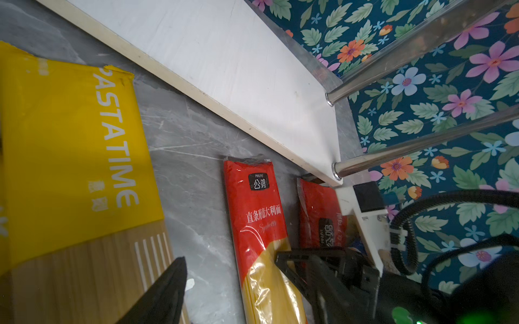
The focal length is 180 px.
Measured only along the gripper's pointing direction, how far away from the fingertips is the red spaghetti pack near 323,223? Counting only the direction the gripper points, the red spaghetti pack near 323,223 is ahead of the jaw tips by 149mm.
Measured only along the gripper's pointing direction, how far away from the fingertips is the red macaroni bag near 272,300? Counting only the direction the gripper points, the red macaroni bag near 272,300 is ahead of the jaw tips by 58mm.
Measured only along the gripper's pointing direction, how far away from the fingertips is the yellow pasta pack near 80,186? Counting only the direction the gripper points, the yellow pasta pack near 80,186 is ahead of the jaw tips by 45mm.
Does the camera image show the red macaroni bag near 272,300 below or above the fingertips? The red macaroni bag near 272,300 appears below the fingertips in the camera image.
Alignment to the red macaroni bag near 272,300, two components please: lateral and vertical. The in-plane displacement between the gripper axis and the red macaroni bag near 272,300 amounts to 29mm to the right and 136mm down.
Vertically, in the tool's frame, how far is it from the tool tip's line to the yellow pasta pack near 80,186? According to the wrist camera, the yellow pasta pack near 80,186 sits relative to the claw's center line at 19mm up.
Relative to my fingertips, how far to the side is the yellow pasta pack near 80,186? The side offset from the fingertips to the yellow pasta pack near 80,186 works out to 115mm to the left.
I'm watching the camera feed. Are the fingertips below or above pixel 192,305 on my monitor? In the shot, the fingertips are above pixel 192,305.
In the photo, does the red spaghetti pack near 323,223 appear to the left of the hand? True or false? false
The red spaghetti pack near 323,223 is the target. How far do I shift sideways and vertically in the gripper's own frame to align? To line the gripper up with the red spaghetti pack near 323,223 in its own frame, it should move 118mm to the right and 115mm down.
